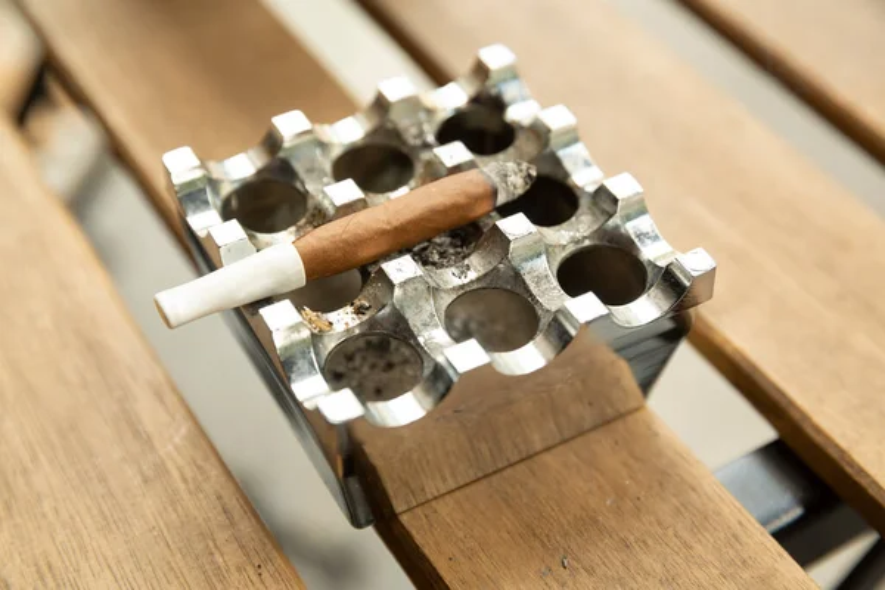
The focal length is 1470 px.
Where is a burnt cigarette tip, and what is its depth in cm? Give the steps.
Pixel: (511, 179)
Edges: (491, 182), (537, 173)
Span in pixels = sqrt((537 - 491)**2 + (182 - 173)**2) = 47 px
Physical span ~ 1.1 cm
Depth = focal length * physical span / span in pixels = 1470 * 1.1 / 47 = 34.4 cm
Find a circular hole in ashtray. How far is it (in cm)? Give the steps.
Pixel: (373, 366)
Edges: (323, 366), (422, 368)
Span in pixels = sqrt((422 - 323)**2 + (368 - 366)**2) = 99 px
Physical span ~ 2.4 cm
Depth = focal length * physical span / span in pixels = 1470 * 2.4 / 99 = 35.6 cm
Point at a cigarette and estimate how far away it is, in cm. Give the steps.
Pixel: (348, 242)
Edges: (160, 313), (534, 171)
Span in pixels = sqrt((534 - 160)**2 + (313 - 171)**2) = 400 px
Physical span ~ 8.8 cm
Depth = focal length * physical span / span in pixels = 1470 * 8.8 / 400 = 32.3 cm
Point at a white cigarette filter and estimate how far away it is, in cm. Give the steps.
Pixel: (233, 285)
Edges: (160, 311), (301, 261)
Span in pixels = sqrt((301 - 160)**2 + (311 - 261)**2) = 150 px
Physical span ~ 3.2 cm
Depth = focal length * physical span / span in pixels = 1470 * 3.2 / 150 = 31.4 cm
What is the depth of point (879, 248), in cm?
40.1
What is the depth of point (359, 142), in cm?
35.7
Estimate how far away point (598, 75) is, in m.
0.448
